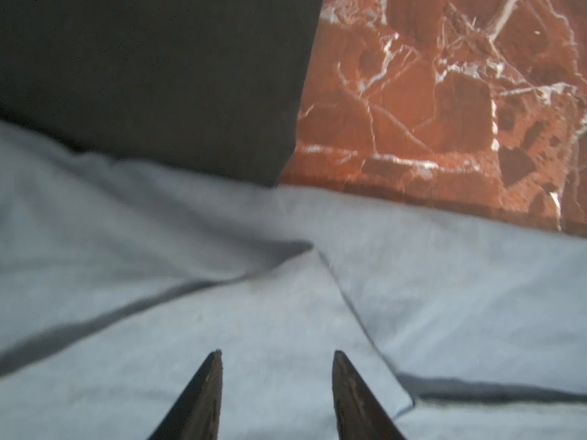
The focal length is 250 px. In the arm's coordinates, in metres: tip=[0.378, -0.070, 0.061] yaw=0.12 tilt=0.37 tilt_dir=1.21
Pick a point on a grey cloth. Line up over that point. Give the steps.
Grey cloth: pixel (109, 269)
Where the gripper would land: (258, 307)
Gap right in the picture ≈ -0.070 m
Gap up in the picture ≈ 0.029 m
Picture right, in the arm's axes = (cos(yaw), sin(yaw)) = (cos(0.12), sin(0.12)) = (0.993, 0.120)
Picture up, in the arm's axes = (-sin(yaw), cos(yaw)) = (-0.120, 0.993)
Move = gap right * picture right + gap up * picture up = -0.070 * (0.993, 0.120) + 0.029 * (-0.120, 0.993) = (-0.073, 0.020) m
New position = tip + move = (0.378, -0.070) + (-0.073, 0.020) = (0.305, -0.050) m
Distance to move = sqrt((-0.073)^2 + 0.020^2) = 0.076 m
Already lined up (within 0.02 m)? 0.076 >= 0.02, so no
